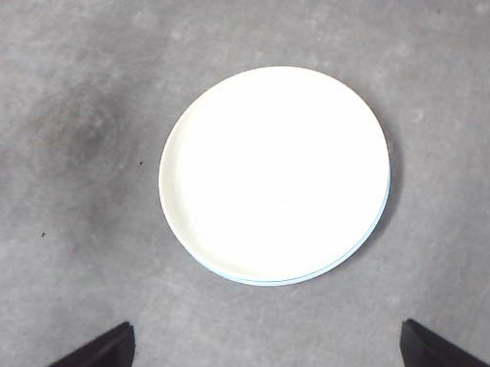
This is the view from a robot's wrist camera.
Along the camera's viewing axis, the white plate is 41 cm out.
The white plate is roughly 21 cm across.
